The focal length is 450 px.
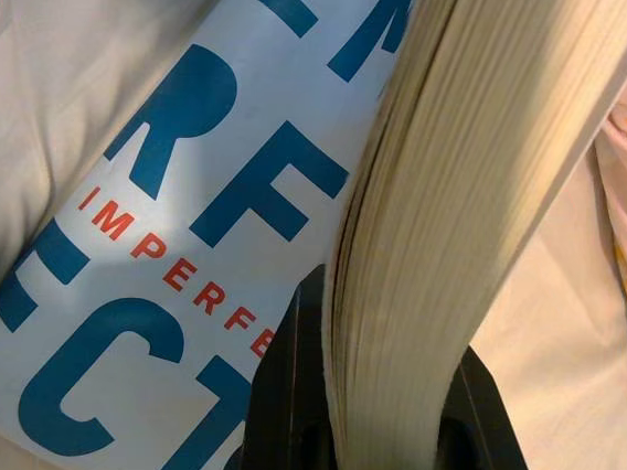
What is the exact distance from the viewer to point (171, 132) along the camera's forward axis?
0.383ft

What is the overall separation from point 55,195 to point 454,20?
0.114m

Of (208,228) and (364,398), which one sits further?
(208,228)

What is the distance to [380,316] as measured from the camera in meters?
0.060

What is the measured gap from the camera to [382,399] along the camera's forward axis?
62mm

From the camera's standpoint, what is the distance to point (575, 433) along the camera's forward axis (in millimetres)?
274

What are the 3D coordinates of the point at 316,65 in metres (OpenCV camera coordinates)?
(0.001, -0.046, 0.121)

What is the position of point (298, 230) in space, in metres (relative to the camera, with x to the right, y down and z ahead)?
(-0.004, -0.001, 0.122)

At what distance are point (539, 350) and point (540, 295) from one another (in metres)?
0.031

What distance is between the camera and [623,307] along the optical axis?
27.7 cm

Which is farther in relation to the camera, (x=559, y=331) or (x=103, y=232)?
(x=559, y=331)

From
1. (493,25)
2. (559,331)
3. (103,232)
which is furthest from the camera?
(559,331)

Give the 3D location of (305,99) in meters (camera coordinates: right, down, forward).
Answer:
(-0.002, -0.036, 0.121)

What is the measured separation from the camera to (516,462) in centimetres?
6.2

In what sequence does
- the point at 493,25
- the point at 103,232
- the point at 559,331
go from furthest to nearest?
the point at 559,331, the point at 103,232, the point at 493,25

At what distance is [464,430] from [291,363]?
2.7 cm

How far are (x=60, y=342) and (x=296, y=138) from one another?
80 mm

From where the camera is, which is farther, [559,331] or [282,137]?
[559,331]

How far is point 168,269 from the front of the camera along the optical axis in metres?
0.120

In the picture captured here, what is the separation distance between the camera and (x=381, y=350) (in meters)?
0.061

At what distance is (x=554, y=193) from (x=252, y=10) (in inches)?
3.69

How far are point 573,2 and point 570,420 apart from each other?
28.2 centimetres

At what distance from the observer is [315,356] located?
72 millimetres
